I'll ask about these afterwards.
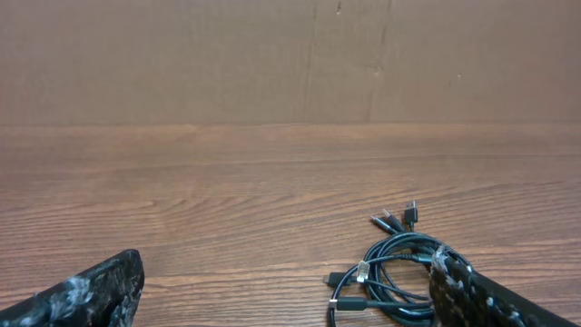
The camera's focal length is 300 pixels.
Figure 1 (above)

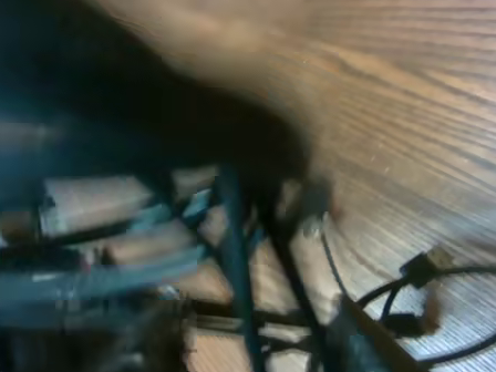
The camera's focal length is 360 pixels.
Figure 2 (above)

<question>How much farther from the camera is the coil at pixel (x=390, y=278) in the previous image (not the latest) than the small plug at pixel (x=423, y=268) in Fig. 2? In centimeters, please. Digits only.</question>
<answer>6.4</answer>
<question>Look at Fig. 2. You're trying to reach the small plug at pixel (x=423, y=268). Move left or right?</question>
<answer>right</answer>
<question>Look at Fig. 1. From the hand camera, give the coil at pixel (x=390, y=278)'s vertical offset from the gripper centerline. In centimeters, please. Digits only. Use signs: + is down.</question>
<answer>+15.6</answer>
